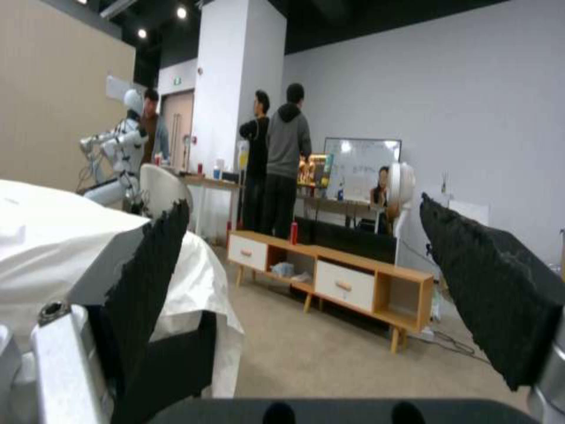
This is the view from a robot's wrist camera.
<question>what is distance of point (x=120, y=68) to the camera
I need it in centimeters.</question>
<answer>363.8 cm</answer>
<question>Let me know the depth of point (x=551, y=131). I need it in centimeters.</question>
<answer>351.5 cm</answer>
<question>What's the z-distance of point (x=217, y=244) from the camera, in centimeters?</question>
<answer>421.5 cm</answer>
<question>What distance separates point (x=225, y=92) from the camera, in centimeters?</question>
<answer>453.4 cm</answer>
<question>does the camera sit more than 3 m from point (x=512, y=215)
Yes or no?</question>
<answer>yes</answer>
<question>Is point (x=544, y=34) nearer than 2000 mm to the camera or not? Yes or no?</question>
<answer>no</answer>
